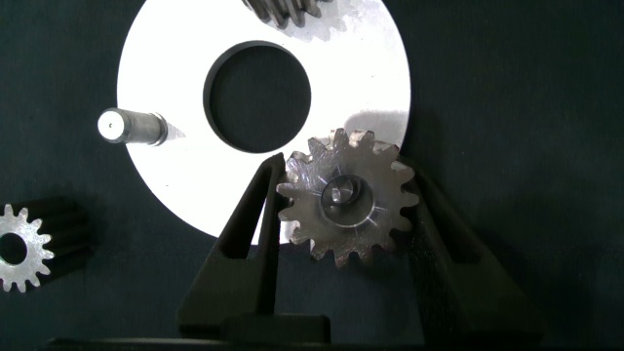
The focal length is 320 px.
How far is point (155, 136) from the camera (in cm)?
14.3
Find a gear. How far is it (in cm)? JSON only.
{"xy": [345, 181], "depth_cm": 9.5}
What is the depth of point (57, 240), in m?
0.15
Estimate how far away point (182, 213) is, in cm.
15.2
